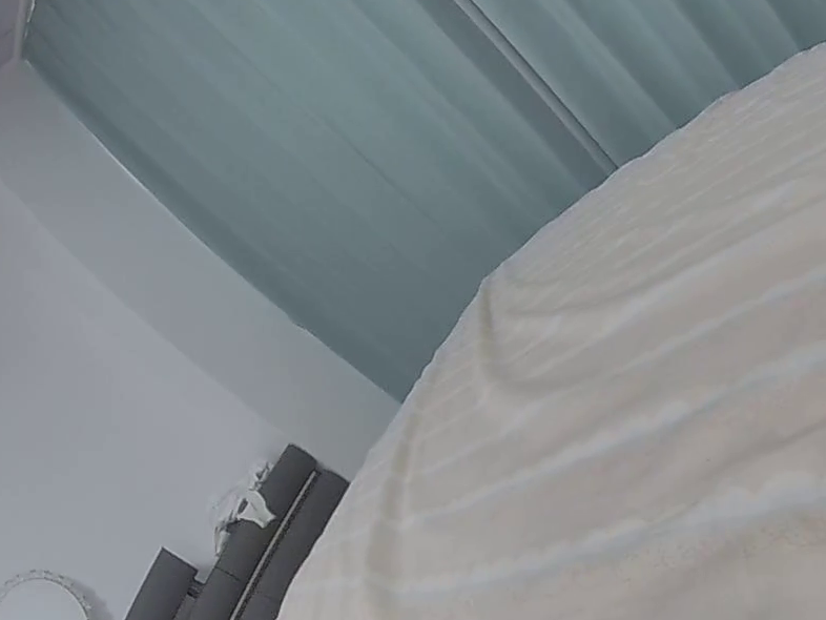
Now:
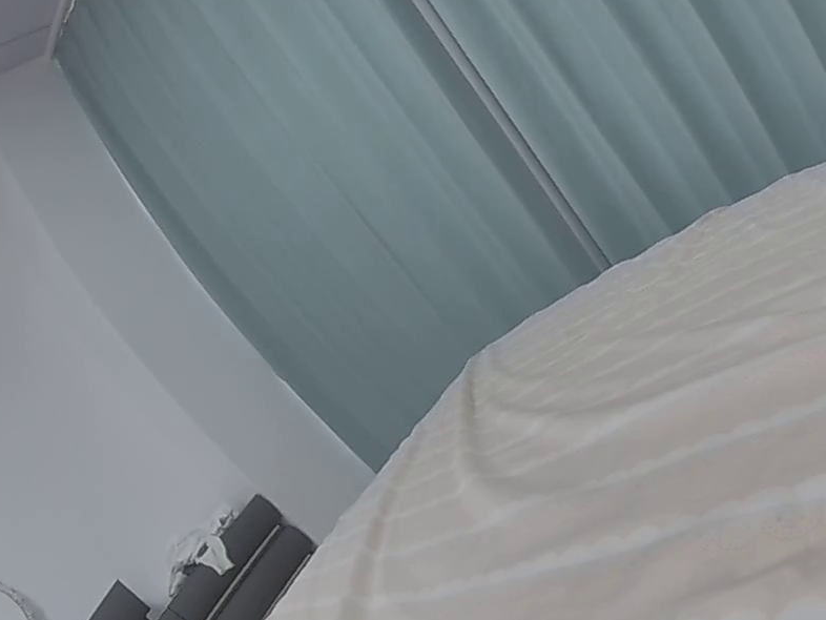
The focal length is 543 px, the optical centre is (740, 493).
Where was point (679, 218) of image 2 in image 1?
[684, 110]
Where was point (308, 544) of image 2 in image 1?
[343, 484]
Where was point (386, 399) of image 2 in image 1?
[406, 333]
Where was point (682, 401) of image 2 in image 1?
[705, 275]
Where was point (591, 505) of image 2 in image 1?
[615, 390]
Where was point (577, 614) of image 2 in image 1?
[606, 500]
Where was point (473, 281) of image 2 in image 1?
[480, 200]
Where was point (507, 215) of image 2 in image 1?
[507, 128]
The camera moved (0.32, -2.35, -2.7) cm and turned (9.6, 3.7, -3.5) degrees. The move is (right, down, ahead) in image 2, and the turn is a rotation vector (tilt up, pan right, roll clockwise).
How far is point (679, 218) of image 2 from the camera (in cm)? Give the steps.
Same point in image 1: (684, 110)
Lens distortion: too large to triangulate
Estimated depth ≈ 137.7 cm
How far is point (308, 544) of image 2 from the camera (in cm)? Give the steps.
Same point in image 1: (343, 484)
Lens distortion: too large to triangulate
Estimated depth ≈ 189.8 cm
